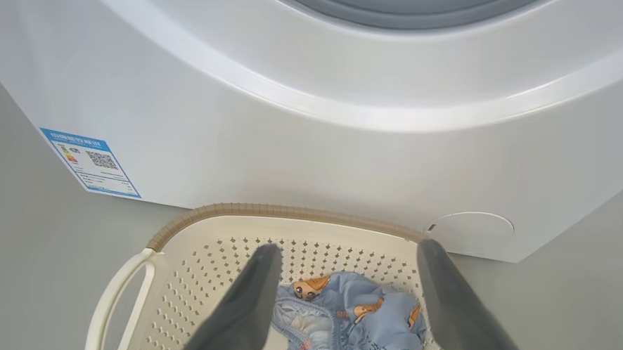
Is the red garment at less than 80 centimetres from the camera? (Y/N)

There isn't a red garment in this view.

Locate a blue garment and estimate the distance from the camera (cm).

(359, 344), 33.1 centimetres

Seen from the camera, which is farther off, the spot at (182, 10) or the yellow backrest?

The camera can't see the yellow backrest from here.

